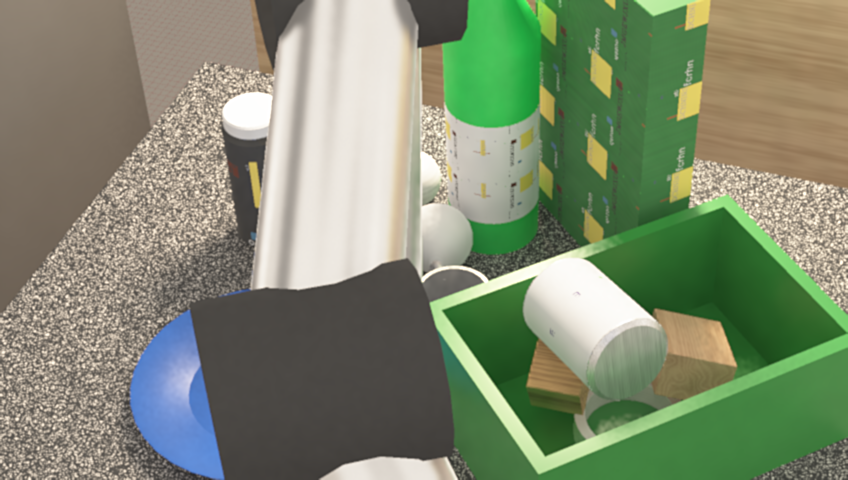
[request] What's the depth of the spot at column 486, row 250 in this frame? Use a full sentence.
[reply] Looking through the camera, the spot at column 486, row 250 is about 149 centimetres away.
[request] What depth would a depth sensor at the camera report for the ball at column 444, row 236? Use a full sentence.
[reply] The ball at column 444, row 236 has a depth from the camera of 143 centimetres.
[request] Could you figure out which of the can at column 595, row 329 and the spot at column 589, row 133 is farther away? Use a full sentence.
[reply] Looking at the can at column 595, row 329 and the spot at column 589, row 133, the one further back is the spot at column 589, row 133.
[request] is the spot at column 457, row 254 closer than 80 centimetres to the camera
True or false?
[reply] false
